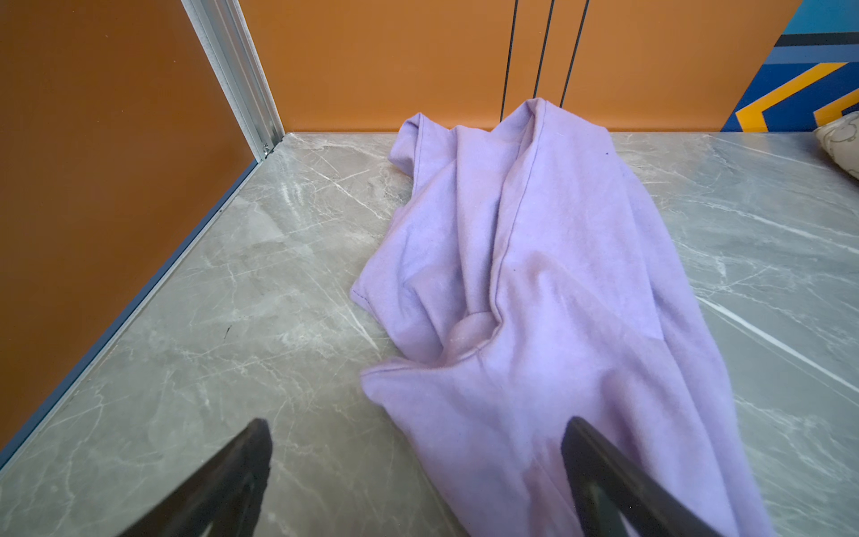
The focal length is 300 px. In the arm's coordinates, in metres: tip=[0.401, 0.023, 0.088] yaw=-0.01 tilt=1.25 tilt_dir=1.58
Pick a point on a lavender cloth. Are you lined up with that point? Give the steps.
Lavender cloth: at (535, 279)
Spot straight below the gripper: (422, 472)
Gap right in the image: about 0.064 m
Gap up in the image: about 0.081 m
Image right, in the arm's axes = (cos(yaw), sin(yaw)) = (cos(-0.01), sin(-0.01)) = (1.000, -0.010)
Image up, in the arm's axes = (-sin(yaw), cos(yaw)) = (0.010, 1.000)
Move = gap right * image right + gap up * image up = 0.064 * (1.000, -0.010) + 0.081 * (0.010, 1.000) = (0.065, 0.080) m
New position = tip + move = (0.401, 0.023) + (0.065, 0.080) = (0.466, 0.103) m
Distance to move = sqrt(0.065^2 + 0.080^2) = 0.103 m
Lined up (within 0.02 m)? 0.103 >= 0.02, so no
